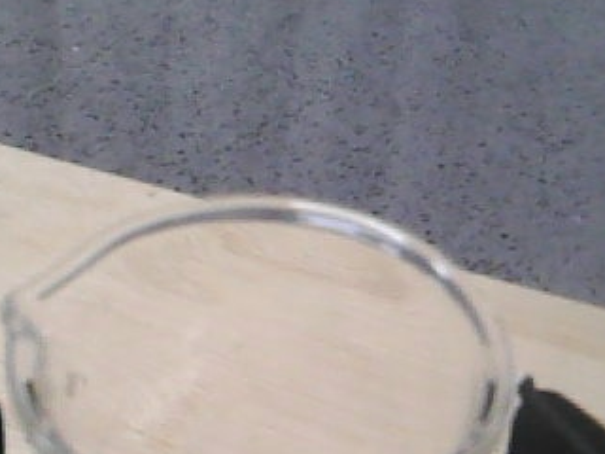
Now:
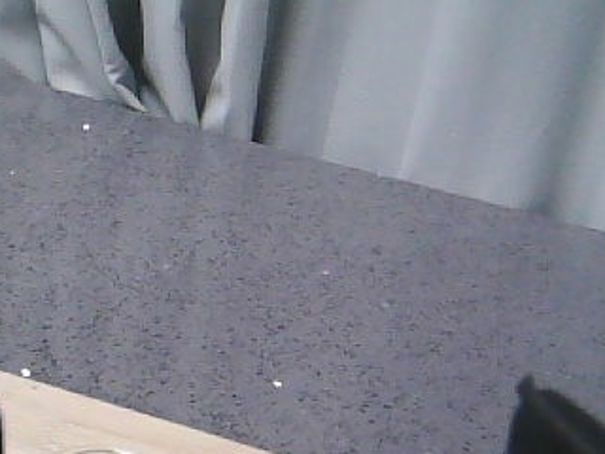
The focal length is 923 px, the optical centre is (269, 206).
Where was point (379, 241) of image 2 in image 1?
out of view
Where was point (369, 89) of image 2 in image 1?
out of view
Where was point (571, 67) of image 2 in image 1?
out of view
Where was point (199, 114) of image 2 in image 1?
out of view
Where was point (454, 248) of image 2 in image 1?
out of view
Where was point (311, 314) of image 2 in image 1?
out of view
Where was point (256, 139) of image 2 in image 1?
out of view
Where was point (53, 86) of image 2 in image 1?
out of view
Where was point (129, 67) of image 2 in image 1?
out of view
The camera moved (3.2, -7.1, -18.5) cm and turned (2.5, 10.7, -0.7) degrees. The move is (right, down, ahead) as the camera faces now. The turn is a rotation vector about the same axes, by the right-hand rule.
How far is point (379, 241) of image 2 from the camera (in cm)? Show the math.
Same point in image 1: out of view, so can't triangulate
Estimated depth ≈ 59.1 cm
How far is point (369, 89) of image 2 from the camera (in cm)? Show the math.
Same point in image 1: out of view, so can't triangulate
Estimated depth ≈ 67.2 cm
